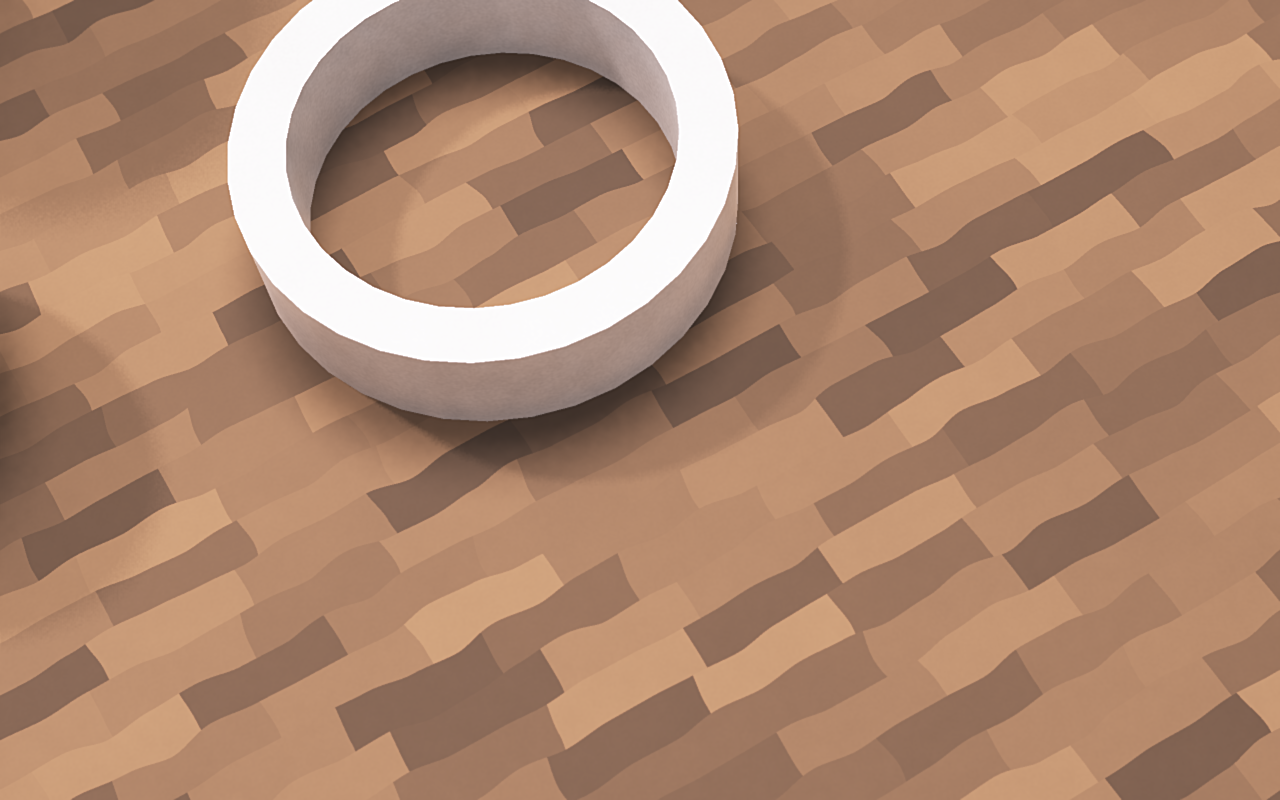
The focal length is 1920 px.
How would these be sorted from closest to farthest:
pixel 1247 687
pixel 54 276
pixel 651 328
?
pixel 1247 687
pixel 651 328
pixel 54 276

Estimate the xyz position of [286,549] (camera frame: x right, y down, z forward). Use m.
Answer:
(-0.066, 0.028, 0.358)

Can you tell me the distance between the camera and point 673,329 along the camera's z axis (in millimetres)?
368

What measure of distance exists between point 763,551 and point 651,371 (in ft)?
0.141

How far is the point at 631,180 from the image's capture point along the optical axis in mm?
391

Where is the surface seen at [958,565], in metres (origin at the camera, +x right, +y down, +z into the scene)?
(0.058, 0.030, 0.350)

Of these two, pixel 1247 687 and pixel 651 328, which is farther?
pixel 651 328

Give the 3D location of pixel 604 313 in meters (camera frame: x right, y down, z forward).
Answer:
(-0.006, -0.016, 0.350)

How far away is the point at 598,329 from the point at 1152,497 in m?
0.107

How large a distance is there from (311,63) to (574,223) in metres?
0.061

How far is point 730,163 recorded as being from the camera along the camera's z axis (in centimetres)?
36.3

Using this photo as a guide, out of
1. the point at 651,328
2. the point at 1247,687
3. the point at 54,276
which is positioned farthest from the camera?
the point at 54,276

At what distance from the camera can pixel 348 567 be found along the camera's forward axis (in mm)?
356

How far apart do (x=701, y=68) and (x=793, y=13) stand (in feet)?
0.145

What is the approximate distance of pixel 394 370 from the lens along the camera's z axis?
1.164 ft

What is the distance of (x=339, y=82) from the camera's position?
38.9 cm

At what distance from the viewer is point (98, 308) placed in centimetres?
38.3

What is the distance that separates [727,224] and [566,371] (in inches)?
1.73

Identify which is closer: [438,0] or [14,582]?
[14,582]

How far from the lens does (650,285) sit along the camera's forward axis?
352mm

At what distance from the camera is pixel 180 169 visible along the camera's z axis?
0.398 m

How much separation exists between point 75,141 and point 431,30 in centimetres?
7.9
